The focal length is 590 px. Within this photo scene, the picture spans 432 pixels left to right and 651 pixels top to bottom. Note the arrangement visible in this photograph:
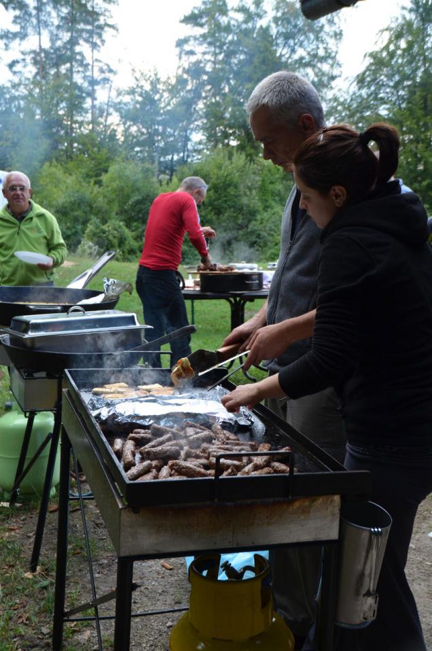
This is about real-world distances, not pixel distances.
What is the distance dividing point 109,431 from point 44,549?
1889mm

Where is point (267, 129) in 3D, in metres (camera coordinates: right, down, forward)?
(0.21, -0.79, 2.37)

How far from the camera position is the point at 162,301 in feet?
22.3

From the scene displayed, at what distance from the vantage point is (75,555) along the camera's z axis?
340cm

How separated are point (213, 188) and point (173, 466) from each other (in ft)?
66.9

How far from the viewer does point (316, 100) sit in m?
2.35

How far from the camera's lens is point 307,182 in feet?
5.70

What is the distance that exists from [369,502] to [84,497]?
96.3 inches

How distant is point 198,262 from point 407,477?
18723mm

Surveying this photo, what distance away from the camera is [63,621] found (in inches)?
98.8

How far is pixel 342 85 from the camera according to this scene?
17594 mm

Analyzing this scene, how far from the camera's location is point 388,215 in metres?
1.64

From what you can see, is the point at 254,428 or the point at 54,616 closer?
the point at 254,428

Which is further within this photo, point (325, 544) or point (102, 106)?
point (102, 106)

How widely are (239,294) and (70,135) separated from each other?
19.0m

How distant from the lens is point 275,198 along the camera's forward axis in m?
22.1

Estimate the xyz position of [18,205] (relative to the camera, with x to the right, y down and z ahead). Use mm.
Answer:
(-2050, -1241, 6070)

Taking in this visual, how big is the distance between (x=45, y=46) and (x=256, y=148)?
8.91 m

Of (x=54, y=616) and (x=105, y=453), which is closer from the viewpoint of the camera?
(x=105, y=453)

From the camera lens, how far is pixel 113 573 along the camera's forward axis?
10.5 ft

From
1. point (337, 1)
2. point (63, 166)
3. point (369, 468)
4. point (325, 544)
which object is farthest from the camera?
point (63, 166)

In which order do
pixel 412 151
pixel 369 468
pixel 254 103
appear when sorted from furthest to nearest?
pixel 412 151 → pixel 254 103 → pixel 369 468

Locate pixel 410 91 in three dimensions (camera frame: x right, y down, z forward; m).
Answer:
(4.68, -5.64, 14.09)
